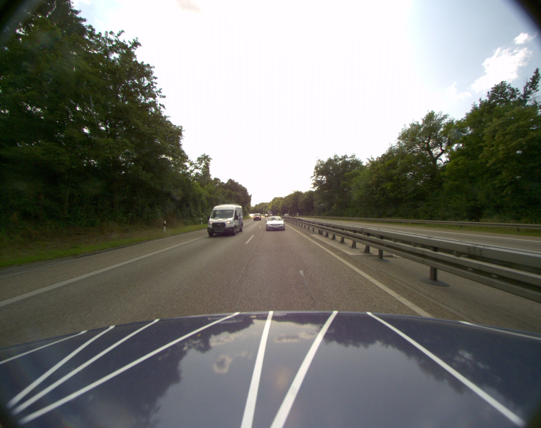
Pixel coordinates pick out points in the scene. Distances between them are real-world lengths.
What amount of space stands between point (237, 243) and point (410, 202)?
2834 centimetres

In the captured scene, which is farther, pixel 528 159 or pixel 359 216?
pixel 359 216

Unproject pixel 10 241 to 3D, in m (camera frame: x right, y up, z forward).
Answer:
(-11.25, -1.08, 8.19)

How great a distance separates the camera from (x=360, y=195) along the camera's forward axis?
35.4 metres

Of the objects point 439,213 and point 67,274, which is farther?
point 439,213

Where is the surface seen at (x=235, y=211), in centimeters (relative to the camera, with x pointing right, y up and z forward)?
(-287, 38, 1535)

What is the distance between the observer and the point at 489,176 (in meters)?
17.3

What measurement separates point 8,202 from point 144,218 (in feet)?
26.1

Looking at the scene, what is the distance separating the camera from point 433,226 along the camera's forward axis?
68.8 ft

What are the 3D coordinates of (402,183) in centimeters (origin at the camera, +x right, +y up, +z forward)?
(1801, 444, 2603)

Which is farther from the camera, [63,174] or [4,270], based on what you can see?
[63,174]

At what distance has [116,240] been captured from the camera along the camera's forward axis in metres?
11.9

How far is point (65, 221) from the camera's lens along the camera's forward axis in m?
11.1

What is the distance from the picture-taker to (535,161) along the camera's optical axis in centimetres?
1516

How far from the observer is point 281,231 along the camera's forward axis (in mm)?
18473

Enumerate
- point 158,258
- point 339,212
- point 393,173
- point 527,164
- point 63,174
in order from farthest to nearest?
1. point 339,212
2. point 393,173
3. point 527,164
4. point 63,174
5. point 158,258

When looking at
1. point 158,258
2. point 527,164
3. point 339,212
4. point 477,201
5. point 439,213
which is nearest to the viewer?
point 158,258

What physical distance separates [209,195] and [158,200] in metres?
17.4

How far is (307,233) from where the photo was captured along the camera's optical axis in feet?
53.0

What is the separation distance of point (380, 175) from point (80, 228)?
36.6m

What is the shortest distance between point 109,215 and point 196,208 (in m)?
16.6

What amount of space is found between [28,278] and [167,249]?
458 centimetres

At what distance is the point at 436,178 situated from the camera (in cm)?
2753
